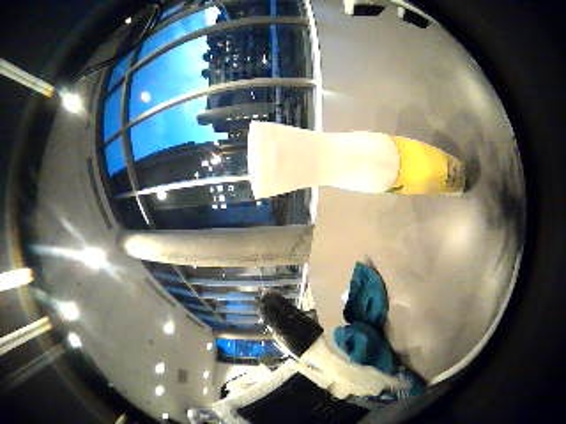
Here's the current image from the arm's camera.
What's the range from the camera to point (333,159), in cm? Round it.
Roughly 7 centimeters from the viewpoint.
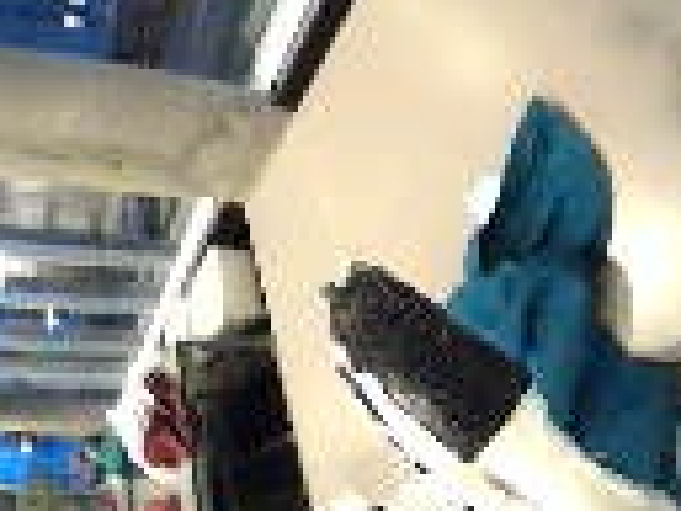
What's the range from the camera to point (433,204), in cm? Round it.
Roughly 51 centimeters from the viewpoint.
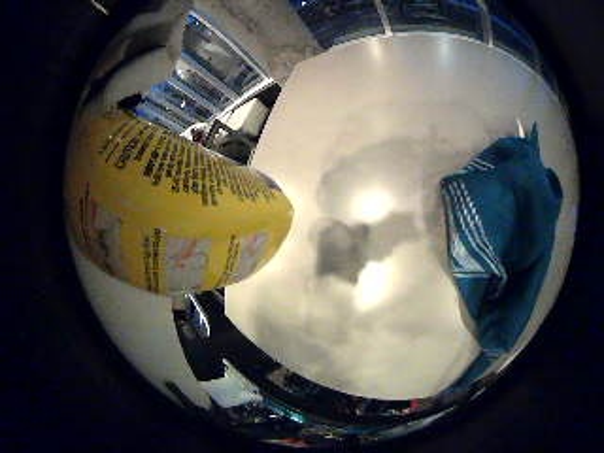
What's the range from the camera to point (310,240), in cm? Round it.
Roughly 22 centimeters from the viewpoint.
